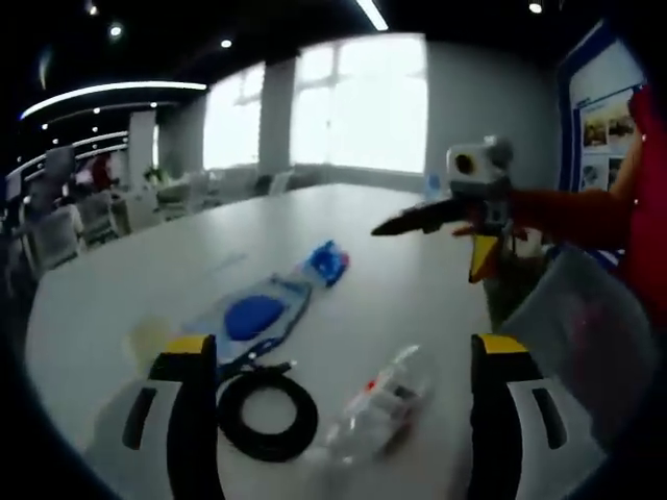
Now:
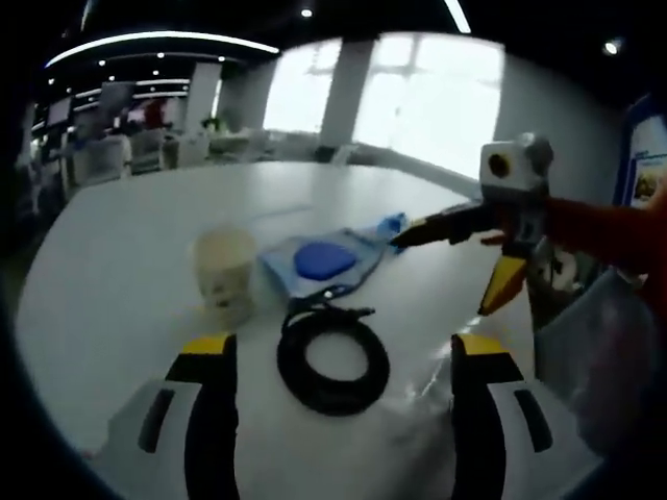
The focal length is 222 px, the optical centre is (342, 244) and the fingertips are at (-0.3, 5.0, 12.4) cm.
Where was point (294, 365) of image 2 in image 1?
[232, 424]
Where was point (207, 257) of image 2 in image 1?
[143, 341]
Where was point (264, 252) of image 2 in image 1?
[195, 322]
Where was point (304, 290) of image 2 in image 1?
[233, 353]
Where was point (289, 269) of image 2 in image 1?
[220, 333]
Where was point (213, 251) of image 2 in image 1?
[147, 335]
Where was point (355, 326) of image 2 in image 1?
[282, 380]
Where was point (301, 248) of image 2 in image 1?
[231, 308]
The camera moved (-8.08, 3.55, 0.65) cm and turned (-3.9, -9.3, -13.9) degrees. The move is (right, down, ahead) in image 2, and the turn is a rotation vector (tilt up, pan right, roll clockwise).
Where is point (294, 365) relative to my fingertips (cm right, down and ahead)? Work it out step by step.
Same point in image 1: (232, 424)
Lens distortion: too large to triangulate
Estimated depth: about 16.7 cm
Right of the camera: about -4.1 cm
Down from the camera: about 10.4 cm
Offset = (right, down, depth) - fingertips = (-4.1, 10.4, 16.7) - (-0.3, 5.0, 12.4) = (-3.8, 5.4, 4.3) cm
If I closed now, would that point be between the fingertips? no
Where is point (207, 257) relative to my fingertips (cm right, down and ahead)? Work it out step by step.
Same point in image 1: (143, 341)
Lens distortion: too large to triangulate
Estimated depth: about 16.5 cm
Right of the camera: about -11.5 cm
Down from the camera: about 1.1 cm
Offset = (right, down, depth) - fingertips = (-11.5, 1.1, 16.5) - (-0.3, 5.0, 12.4) = (-11.2, -3.9, 4.1) cm
If I closed now, would that point be between the fingertips? no
